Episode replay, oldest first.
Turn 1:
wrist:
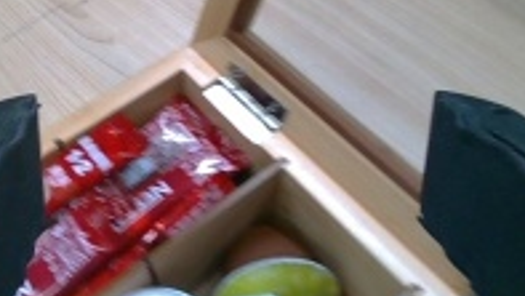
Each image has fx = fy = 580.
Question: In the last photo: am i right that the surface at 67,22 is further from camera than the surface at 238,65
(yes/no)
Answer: yes

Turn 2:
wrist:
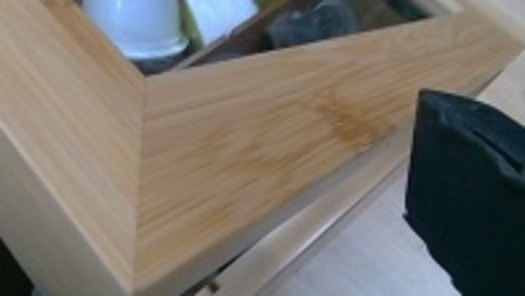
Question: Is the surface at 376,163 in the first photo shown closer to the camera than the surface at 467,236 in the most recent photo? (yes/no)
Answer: no

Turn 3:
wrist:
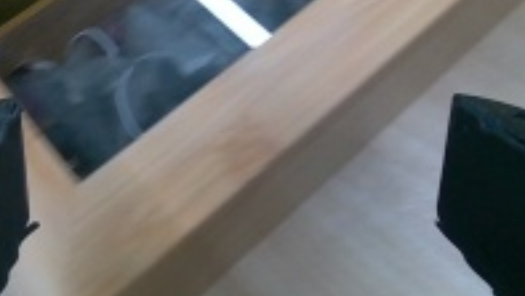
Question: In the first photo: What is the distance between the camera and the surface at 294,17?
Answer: 39.4 centimetres

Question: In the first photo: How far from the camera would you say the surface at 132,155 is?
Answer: 24.6 centimetres

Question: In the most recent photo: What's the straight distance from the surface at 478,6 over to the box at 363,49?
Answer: 6.3 centimetres

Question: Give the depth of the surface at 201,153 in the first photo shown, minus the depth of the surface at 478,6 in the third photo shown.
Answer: 8.1 centimetres

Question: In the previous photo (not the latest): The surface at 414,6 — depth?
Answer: 25.3 centimetres

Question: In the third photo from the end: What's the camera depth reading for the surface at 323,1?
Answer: 40.4 centimetres

